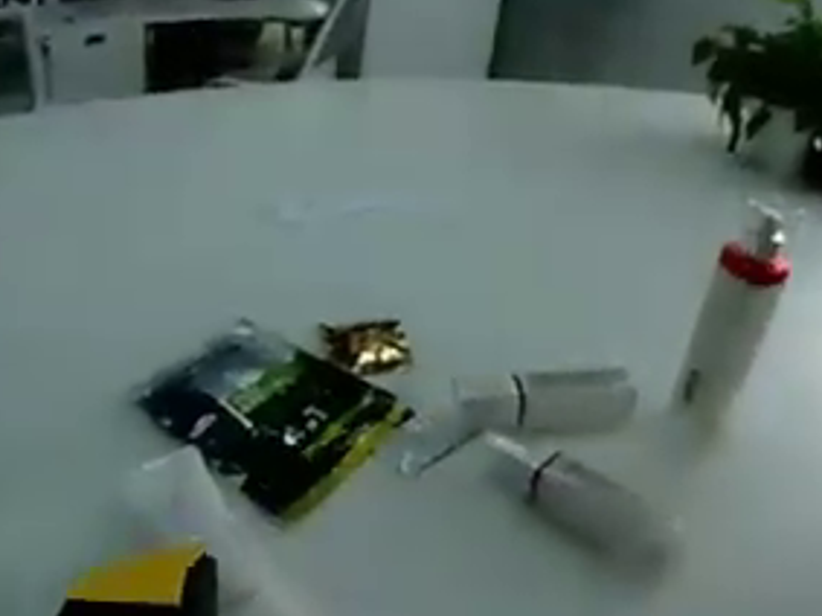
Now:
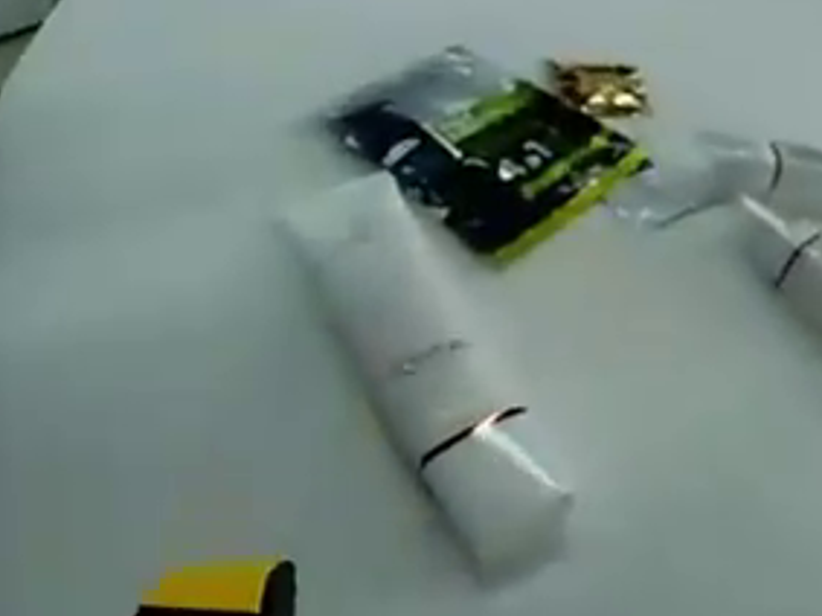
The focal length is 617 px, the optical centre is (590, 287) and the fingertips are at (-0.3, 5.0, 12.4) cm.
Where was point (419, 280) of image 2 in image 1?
[225, 540]
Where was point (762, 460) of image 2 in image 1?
out of view
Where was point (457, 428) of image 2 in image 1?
out of view
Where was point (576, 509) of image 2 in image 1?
out of view
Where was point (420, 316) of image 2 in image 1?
[229, 569]
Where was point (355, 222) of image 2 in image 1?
[170, 492]
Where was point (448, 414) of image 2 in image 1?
out of view
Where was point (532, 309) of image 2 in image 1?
[322, 557]
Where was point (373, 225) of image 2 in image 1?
[185, 494]
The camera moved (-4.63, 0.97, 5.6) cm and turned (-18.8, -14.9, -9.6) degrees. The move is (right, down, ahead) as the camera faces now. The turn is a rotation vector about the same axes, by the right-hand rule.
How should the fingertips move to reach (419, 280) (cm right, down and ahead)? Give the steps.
Same point in image 1: (225, 540)
Lens distortion: too large to triangulate
Depth ≈ 23.8 cm
Right of the camera ≈ -6.8 cm
Down from the camera ≈ -0.3 cm
From the fingertips = (right, down, depth) - fingertips = (-6.8, -0.3, 23.8) - (-0.3, 5.0, 12.4) = (-6.5, -5.3, 11.4) cm
Would closing now pinch that exact spot? no
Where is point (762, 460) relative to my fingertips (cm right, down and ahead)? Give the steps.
Same point in image 1: out of view, so can't triangulate
Depth ≈ 23.7 cm
Right of the camera ≈ 7.0 cm
Down from the camera ≈ 7.0 cm
From the fingertips = (right, down, depth) - fingertips = (7.0, 7.0, 23.7) - (-0.3, 5.0, 12.4) = (7.3, 2.0, 11.3) cm
Would closing now pinch that exact spot? no
